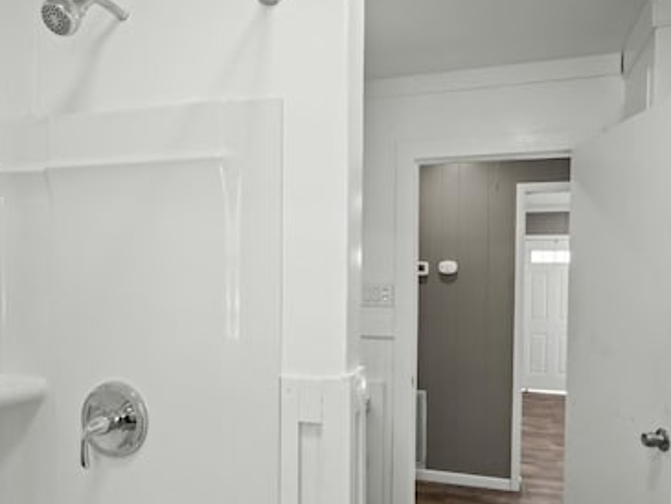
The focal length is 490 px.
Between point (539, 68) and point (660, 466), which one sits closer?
point (660, 466)

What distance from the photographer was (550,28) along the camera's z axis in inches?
84.2

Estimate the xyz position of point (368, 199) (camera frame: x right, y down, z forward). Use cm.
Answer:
(18, -27, 265)

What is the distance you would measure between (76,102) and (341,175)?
26.6 inches

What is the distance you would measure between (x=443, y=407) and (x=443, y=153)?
6.13 ft

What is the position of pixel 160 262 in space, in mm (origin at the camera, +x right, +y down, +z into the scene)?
(-378, 27, 1067)

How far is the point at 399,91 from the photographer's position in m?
2.65

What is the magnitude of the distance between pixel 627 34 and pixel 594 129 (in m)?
0.40

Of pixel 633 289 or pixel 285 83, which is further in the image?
pixel 633 289

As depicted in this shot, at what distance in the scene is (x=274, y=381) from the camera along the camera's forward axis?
0.99 meters

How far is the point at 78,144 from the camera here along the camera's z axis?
1151 mm

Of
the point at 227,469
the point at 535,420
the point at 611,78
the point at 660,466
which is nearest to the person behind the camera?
the point at 227,469

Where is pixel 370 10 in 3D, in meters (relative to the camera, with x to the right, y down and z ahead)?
(0.14, -0.96, 2.06)

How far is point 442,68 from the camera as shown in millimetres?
2548

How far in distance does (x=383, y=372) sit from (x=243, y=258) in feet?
5.61

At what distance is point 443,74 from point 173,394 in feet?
7.04

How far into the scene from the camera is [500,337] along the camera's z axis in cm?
334

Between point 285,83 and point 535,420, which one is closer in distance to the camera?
point 285,83

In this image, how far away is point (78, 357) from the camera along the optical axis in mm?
1116

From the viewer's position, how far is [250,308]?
102 cm

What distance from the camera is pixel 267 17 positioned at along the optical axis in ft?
3.48

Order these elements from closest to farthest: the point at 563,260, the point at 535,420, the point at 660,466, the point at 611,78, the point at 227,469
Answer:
1. the point at 227,469
2. the point at 660,466
3. the point at 611,78
4. the point at 535,420
5. the point at 563,260

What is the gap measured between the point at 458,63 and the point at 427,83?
0.60ft
